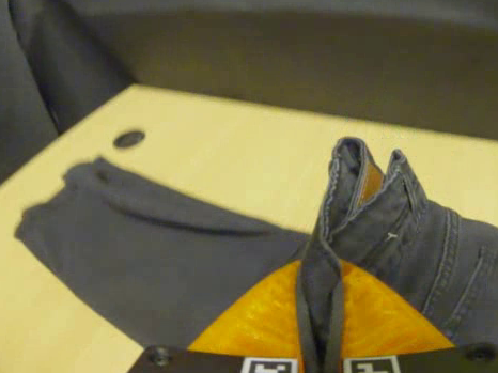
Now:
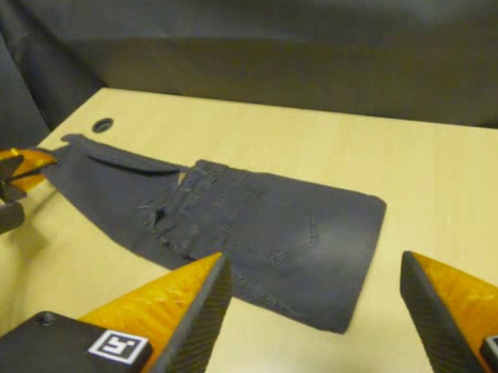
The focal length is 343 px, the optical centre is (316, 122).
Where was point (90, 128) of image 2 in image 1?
[110, 143]
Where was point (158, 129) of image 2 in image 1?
[219, 151]
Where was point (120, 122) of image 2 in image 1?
[156, 136]
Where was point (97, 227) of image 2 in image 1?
[116, 319]
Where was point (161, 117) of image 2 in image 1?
[221, 132]
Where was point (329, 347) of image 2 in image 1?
out of view
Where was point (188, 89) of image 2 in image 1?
[262, 94]
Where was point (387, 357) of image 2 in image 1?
out of view
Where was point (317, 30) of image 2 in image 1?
out of view
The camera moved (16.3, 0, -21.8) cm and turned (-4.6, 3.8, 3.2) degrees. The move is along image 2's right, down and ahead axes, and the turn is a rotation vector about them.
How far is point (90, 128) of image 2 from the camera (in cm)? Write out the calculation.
Match in image 1: (110, 143)
Lens distortion: too large to triangulate
Depth ~ 66.1 cm
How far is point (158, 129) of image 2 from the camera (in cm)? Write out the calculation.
Match in image 1: (219, 151)
Lens distortion: too large to triangulate
Depth ~ 64.5 cm
